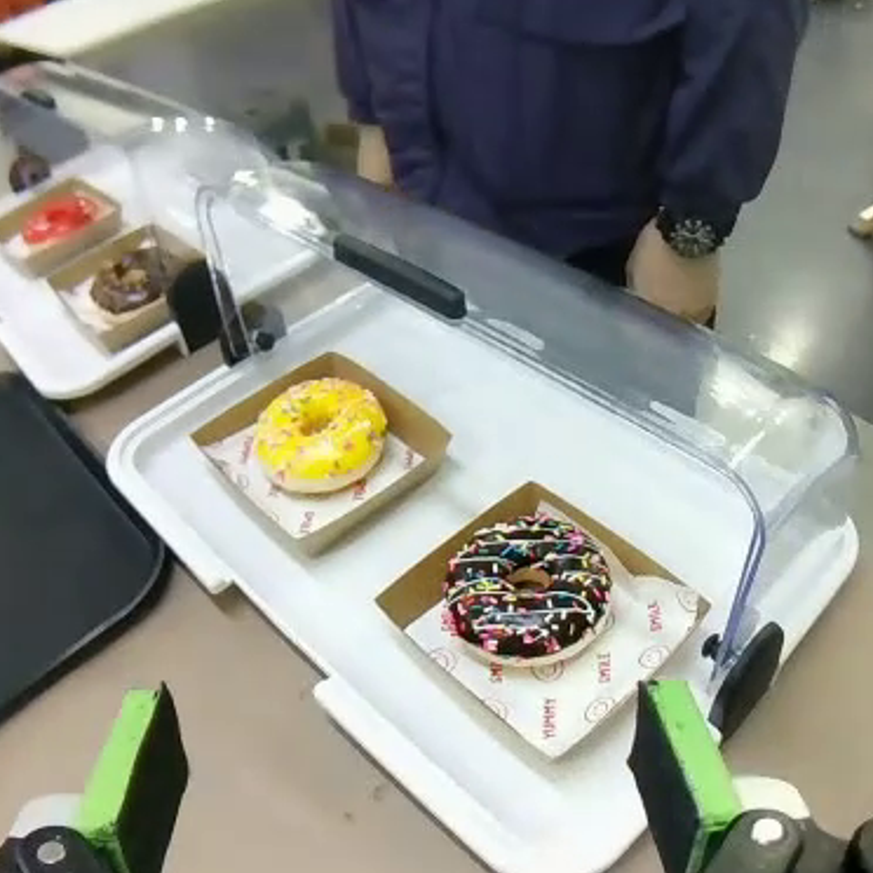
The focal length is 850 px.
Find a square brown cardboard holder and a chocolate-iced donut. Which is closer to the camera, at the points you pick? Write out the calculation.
Square brown cardboard holder: at (409, 423), depth ≈ 58.8 cm
Chocolate-iced donut: at (531, 580), depth ≈ 46.2 cm
Depths: 46.2 < 58.8
Answer: chocolate-iced donut
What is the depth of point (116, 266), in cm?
75.9
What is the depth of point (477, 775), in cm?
41.8
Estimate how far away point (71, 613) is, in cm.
51.5
